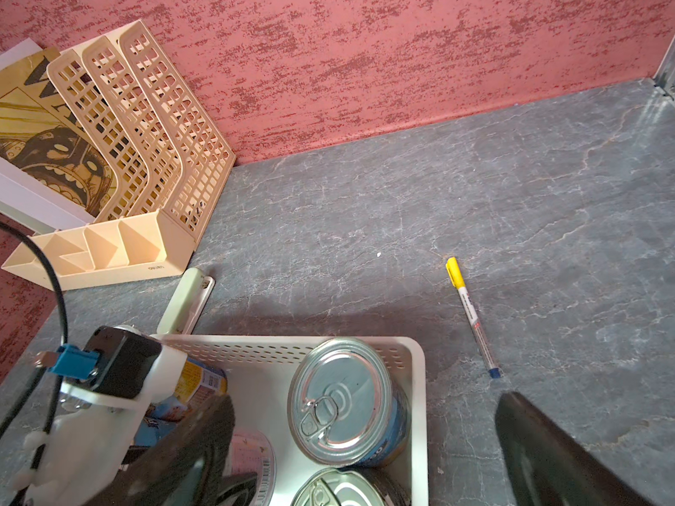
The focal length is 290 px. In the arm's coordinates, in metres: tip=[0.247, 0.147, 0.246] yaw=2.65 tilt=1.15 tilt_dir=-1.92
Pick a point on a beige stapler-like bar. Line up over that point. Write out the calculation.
Beige stapler-like bar: at (183, 299)
Where the gripper would land: (421, 454)
Error right in the picture ~ -0.336 m
Error up in the picture ~ 0.187 m
Picture right, in the arm's axes = (cos(yaw), sin(yaw)) = (cos(2.65), sin(2.65)) = (-0.882, 0.472)
Picture up, in the arm's axes = (-sin(yaw), cos(yaw)) = (-0.472, -0.882)
Move = error right * picture right + error up * picture up = -0.336 * (-0.882, 0.472) + 0.187 * (-0.472, -0.882) = (0.208, -0.324) m
Target = tip + move = (0.247, 0.147) + (0.208, -0.324) = (0.455, -0.177) m
Distance to move = sqrt(0.208**2 + (-0.324)**2) = 0.385 m
Lined up already (within 0.02 m)? 0.385 >= 0.02, so no
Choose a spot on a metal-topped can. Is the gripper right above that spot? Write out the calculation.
Metal-topped can: at (346, 401)
Where the gripper would land: (421, 454)
Error right in the picture ~ -0.051 m
Error up in the picture ~ 0.032 m
Picture right, in the arm's axes = (cos(yaw), sin(yaw)) = (cos(2.65), sin(2.65)) = (-0.882, 0.472)
Picture up, in the arm's axes = (-sin(yaw), cos(yaw)) = (-0.472, -0.882)
Move = error right * picture right + error up * picture up = -0.051 * (-0.882, 0.472) + 0.032 * (-0.472, -0.882) = (0.030, -0.052) m
Target = tip + move = (0.247, 0.147) + (0.030, -0.052) = (0.277, 0.095) m
Distance to move = sqrt(0.030**2 + (-0.052)**2) = 0.060 m
Lined up (within 0.02 m)? 0.060 >= 0.02, so no
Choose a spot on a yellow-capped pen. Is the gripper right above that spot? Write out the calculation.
Yellow-capped pen: at (473, 316)
Where the gripper would land: (421, 454)
Error right in the picture ~ 0.066 m
Error up in the picture ~ 0.128 m
Picture right, in the arm's axes = (cos(yaw), sin(yaw)) = (cos(2.65), sin(2.65)) = (-0.882, 0.472)
Picture up, in the arm's axes = (-sin(yaw), cos(yaw)) = (-0.472, -0.882)
Move = error right * picture right + error up * picture up = 0.066 * (-0.882, 0.472) + 0.128 * (-0.472, -0.882) = (-0.119, -0.082) m
Target = tip + move = (0.247, 0.147) + (-0.119, -0.082) = (0.128, 0.065) m
Distance to move = sqrt((-0.119)**2 + (-0.082)**2) = 0.145 m
Lined up (within 0.02 m)? 0.145 >= 0.02, so no
